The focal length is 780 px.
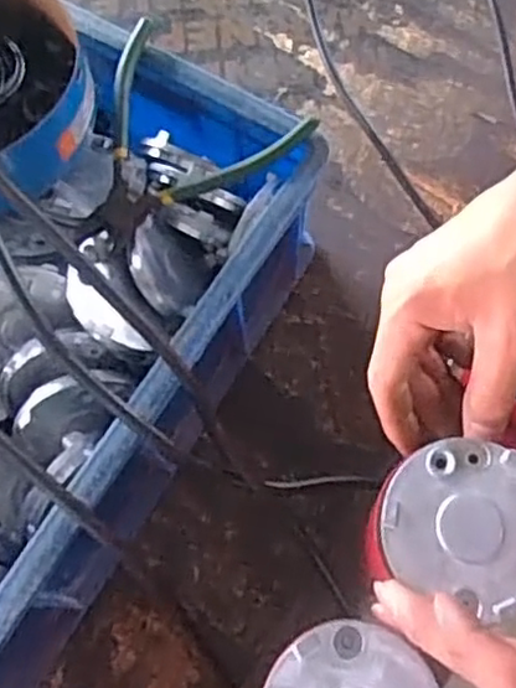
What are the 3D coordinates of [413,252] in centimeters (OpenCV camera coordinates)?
(7.7, -4.5, 37.3)

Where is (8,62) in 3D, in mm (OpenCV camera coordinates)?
(-148, -168, 454)

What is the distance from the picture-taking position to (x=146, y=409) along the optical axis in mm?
407

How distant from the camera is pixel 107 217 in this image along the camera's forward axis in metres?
0.452

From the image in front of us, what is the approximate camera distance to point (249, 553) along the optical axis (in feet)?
1.741

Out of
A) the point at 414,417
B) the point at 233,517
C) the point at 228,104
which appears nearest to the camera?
the point at 414,417

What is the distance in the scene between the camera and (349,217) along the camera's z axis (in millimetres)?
602

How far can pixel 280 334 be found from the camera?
1.876 feet

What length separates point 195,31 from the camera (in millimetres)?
662

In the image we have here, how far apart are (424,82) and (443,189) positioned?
0.105 metres

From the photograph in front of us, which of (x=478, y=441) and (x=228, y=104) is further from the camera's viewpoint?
(x=228, y=104)

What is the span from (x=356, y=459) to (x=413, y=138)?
0.878 feet

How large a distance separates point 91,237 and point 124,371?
7.9 centimetres

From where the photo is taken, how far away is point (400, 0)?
0.673 m

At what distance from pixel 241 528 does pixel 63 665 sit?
0.419ft

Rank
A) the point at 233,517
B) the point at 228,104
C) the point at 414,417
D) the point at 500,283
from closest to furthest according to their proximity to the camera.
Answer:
1. the point at 500,283
2. the point at 414,417
3. the point at 228,104
4. the point at 233,517

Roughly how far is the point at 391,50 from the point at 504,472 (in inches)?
17.27

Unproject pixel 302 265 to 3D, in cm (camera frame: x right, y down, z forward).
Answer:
(3.4, -6.0, 58.4)

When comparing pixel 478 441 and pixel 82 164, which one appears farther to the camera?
pixel 82 164

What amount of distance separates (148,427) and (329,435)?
18.1 cm

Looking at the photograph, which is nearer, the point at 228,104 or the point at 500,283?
the point at 500,283

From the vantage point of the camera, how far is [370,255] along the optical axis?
59.0 centimetres

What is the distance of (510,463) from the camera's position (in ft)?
1.147
